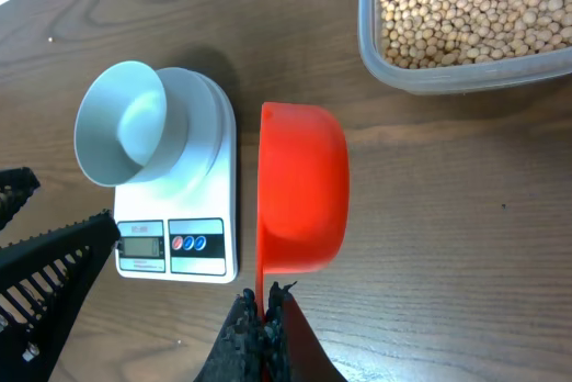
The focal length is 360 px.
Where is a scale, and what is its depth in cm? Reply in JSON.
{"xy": [173, 208], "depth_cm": 36.4}
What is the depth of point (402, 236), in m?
0.284
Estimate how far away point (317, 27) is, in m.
0.341
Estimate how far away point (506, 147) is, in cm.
25.9
